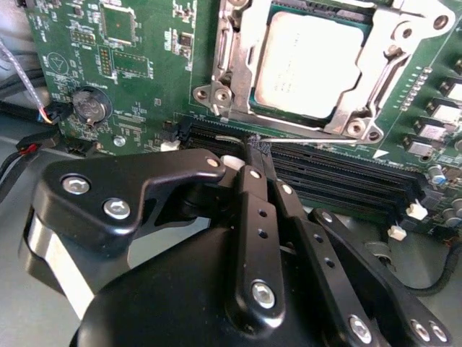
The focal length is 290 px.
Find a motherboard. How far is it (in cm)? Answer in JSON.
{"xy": [145, 72], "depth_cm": 15.3}
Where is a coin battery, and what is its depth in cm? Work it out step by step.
Position in the image: (91, 105)
Endpoints: (84, 89), (99, 122)
Size in the image = √((99 − 84)² + (122 − 89)²) = 36 px
Actual size ≈ 2.1 cm
Depth = focal length × actual size ÷ size in the image = 290 × 2.1 ÷ 36 = 16.9 cm
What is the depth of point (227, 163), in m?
0.131
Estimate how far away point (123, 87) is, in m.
0.162
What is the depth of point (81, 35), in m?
0.147
